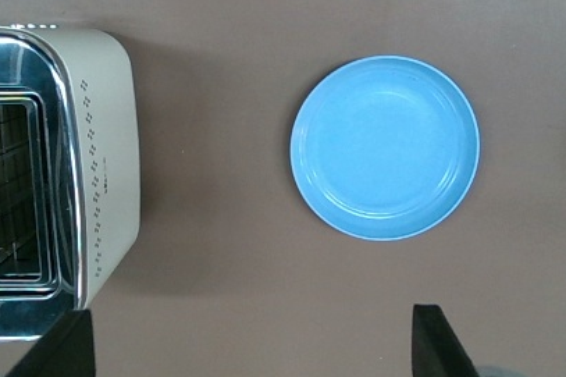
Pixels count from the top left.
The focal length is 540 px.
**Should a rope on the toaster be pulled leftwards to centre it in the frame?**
no

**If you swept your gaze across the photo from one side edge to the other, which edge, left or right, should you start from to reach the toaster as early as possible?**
left

